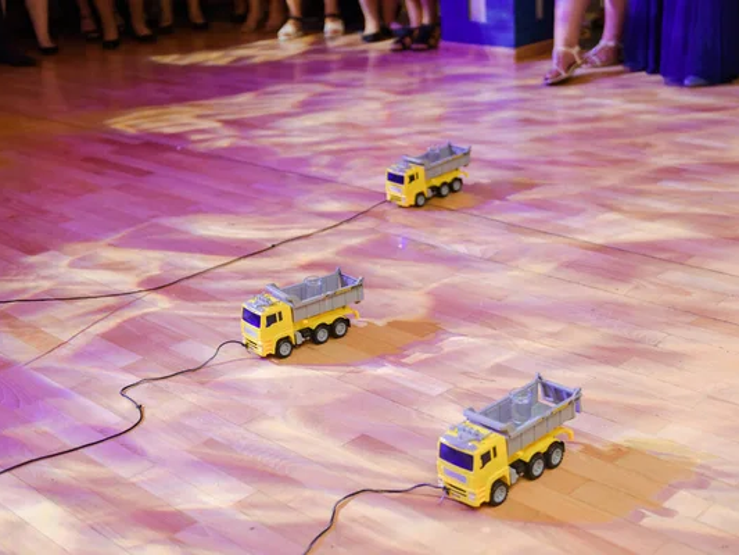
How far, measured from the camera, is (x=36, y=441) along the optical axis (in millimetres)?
2099

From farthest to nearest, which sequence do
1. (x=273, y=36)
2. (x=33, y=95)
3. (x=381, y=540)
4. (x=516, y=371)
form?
1. (x=273, y=36)
2. (x=33, y=95)
3. (x=516, y=371)
4. (x=381, y=540)

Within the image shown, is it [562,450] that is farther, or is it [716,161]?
[716,161]

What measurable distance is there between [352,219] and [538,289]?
74 cm

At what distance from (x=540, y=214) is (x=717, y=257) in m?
0.57

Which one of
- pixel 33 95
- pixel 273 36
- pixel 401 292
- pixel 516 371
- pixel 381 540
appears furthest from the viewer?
pixel 273 36

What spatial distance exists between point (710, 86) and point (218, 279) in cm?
244

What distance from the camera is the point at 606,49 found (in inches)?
185

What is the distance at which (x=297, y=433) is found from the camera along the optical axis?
2071 millimetres

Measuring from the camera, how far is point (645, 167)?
3.44 m

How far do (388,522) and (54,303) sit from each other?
131 cm

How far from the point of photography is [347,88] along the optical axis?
4.72m

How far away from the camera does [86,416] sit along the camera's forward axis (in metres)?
2.18

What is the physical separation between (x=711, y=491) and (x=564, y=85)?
9.77 feet

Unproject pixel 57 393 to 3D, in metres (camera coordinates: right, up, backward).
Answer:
(-0.67, -0.25, -2.28)

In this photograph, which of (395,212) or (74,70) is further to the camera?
(74,70)

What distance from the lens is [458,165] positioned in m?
3.27

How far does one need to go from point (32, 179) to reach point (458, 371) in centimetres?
212

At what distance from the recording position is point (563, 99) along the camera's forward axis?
431 centimetres

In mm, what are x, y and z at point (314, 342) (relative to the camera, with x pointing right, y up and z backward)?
(-127, -148, -2421)

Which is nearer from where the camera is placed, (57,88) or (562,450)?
(562,450)

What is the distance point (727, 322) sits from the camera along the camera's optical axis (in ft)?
7.80

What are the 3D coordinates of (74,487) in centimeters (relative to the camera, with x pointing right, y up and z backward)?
(-54, -39, -194)
